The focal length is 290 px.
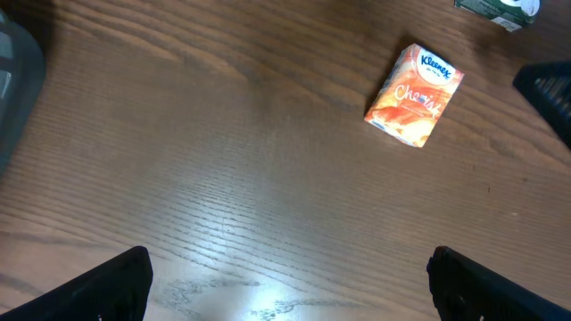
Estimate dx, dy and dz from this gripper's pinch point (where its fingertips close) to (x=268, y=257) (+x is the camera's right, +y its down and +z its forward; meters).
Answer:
(-0.016, 0.058, 0.182)

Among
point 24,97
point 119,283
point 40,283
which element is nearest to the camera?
point 119,283

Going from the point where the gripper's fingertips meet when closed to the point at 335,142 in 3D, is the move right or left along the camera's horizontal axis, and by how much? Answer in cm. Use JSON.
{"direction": "right", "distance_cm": 4.6}

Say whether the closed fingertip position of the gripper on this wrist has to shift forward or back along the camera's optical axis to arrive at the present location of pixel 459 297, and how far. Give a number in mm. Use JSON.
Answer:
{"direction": "back", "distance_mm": 20}

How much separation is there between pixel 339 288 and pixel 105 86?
28.7 cm

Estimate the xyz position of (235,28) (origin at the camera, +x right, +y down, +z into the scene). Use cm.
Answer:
(-4.6, -11.8, 25.5)

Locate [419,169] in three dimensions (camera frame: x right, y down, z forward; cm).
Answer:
(12.9, 0.8, 28.1)

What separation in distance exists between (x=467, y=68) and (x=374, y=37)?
97 millimetres

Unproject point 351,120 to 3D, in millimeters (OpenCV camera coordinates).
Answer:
(61, -38, 271)

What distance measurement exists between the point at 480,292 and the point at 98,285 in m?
0.09

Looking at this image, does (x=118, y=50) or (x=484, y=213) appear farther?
(x=484, y=213)

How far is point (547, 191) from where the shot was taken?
29.5 centimetres

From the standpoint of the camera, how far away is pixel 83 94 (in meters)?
0.25

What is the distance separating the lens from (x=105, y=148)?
0.26 m

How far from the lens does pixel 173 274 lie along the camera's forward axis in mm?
271

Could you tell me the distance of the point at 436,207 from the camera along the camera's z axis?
286 millimetres

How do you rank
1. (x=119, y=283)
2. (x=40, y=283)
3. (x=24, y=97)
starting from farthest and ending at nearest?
(x=40, y=283), (x=24, y=97), (x=119, y=283)

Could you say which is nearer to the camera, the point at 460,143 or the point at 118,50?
the point at 118,50

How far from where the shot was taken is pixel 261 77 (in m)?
0.26

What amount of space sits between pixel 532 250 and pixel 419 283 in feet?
0.41

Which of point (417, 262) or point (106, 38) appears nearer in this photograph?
point (106, 38)

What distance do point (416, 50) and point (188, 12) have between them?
197mm

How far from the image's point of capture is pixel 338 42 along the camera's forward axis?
0.862ft

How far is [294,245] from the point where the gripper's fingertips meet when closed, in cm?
18.9

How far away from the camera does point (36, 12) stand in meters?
0.24

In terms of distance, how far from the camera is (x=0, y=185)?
0.822ft

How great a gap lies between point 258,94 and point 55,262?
239mm
